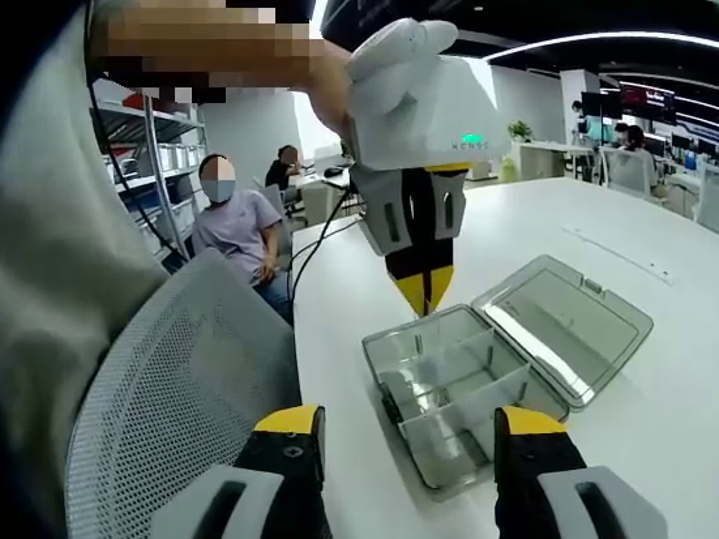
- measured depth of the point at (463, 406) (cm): 17.2
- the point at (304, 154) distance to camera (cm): 363.2
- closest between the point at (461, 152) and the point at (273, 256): point at (461, 152)
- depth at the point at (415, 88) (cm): 9.3
